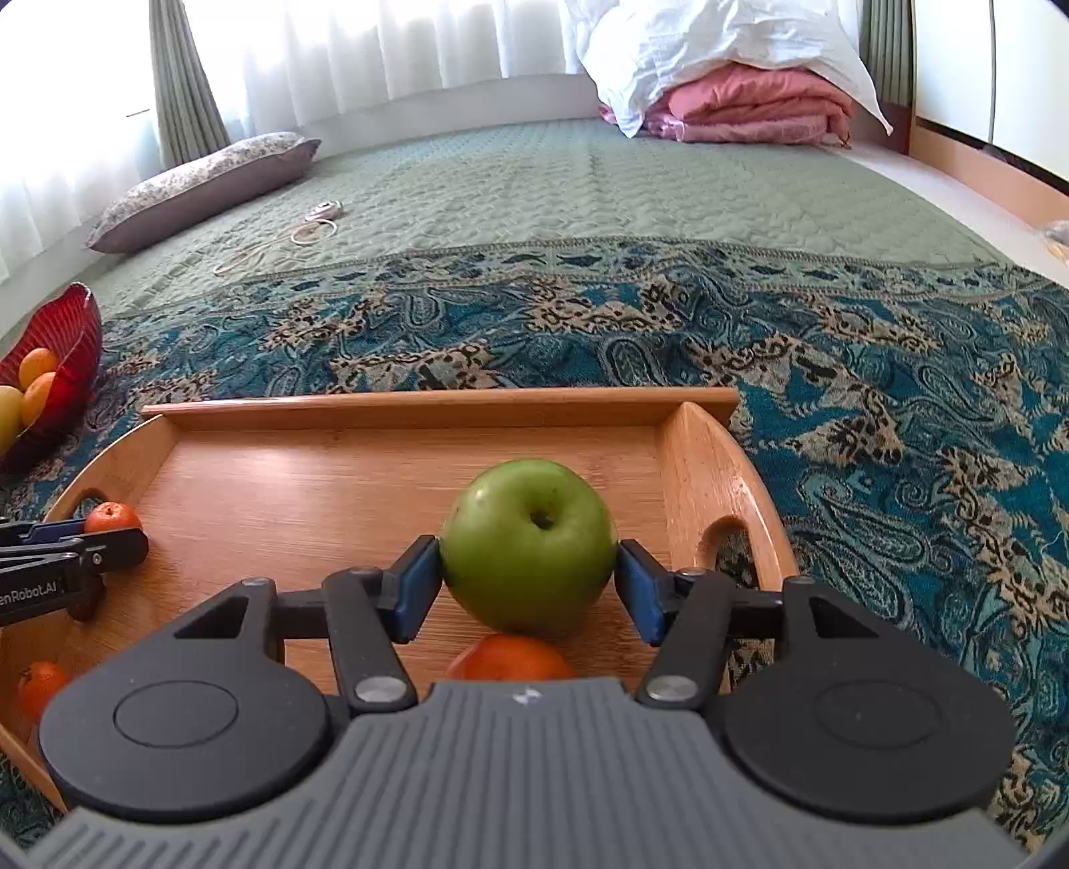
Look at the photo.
How wide should I open the fingers to get around the green apple near (528, 538)? (in cm) No need to be exact. Answer in JSON.
Answer: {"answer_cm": 5}
How far is the brownish-orange round fruit near (499, 656) from where the picture was taken? (in cm) No need to be exact. Answer in JSON.
Answer: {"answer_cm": 12}
Which of the pillow near (246, 170) or the green apple near (528, 538) is the shorter distance from the camera? Answer in JSON.
Answer: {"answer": "green apple"}
Estimate how far the green apple near (528, 538) lies from the brownish-orange round fruit near (499, 656) in the physical scene. (in cm) No need to be exact. Answer in JSON.
Answer: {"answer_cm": 3}
